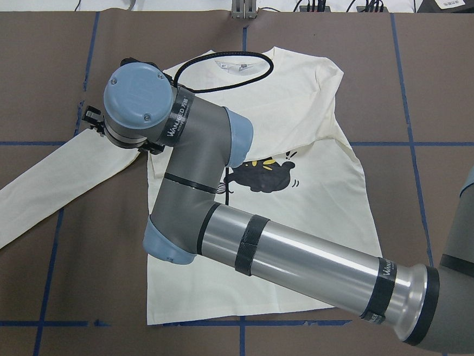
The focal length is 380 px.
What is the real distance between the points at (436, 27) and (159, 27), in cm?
75.0
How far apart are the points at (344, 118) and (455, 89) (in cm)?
30.5
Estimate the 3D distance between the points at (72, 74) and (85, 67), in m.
0.04
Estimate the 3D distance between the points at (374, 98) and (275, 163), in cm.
30.6
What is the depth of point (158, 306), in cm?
76.3
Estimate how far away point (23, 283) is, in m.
0.78
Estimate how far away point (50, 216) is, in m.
0.83
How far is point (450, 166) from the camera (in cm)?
88.8
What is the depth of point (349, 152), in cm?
88.7
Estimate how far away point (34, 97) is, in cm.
93.7
